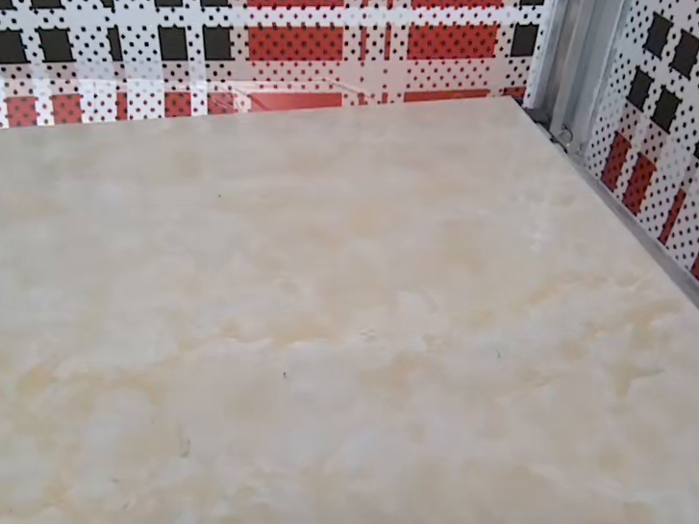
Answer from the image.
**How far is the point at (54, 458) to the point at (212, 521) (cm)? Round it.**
~7cm

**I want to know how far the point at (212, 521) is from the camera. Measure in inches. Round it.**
~9in

